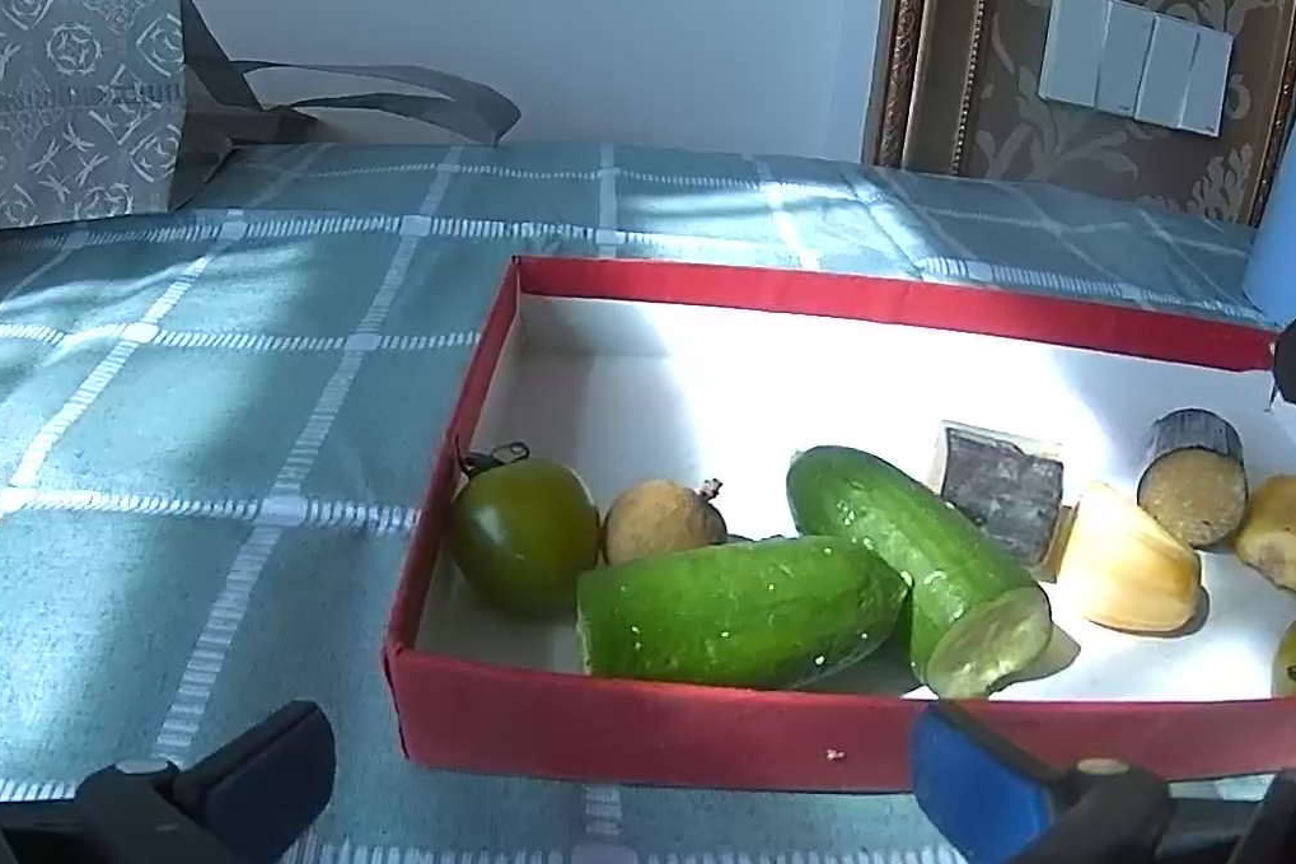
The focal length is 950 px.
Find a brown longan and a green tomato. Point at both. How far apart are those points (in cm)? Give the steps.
Brown longan: at (660, 523), depth ≈ 21.1 cm
Green tomato: at (524, 533), depth ≈ 20.6 cm
Gap across the image ≈ 3.0 cm
Depth gap = 21.1 − 20.6 = 0.5 cm
Total distance = √(gap across the image² + depth gap²) = √(3.0² + 0.5²) = 3.0 cm
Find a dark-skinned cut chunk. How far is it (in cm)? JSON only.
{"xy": [1189, 479], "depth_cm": 24.7}
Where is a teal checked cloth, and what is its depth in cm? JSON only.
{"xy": [83, 489], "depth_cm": 24.7}
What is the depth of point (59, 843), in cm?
7.9
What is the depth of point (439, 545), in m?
0.207
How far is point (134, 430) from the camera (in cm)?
27.7
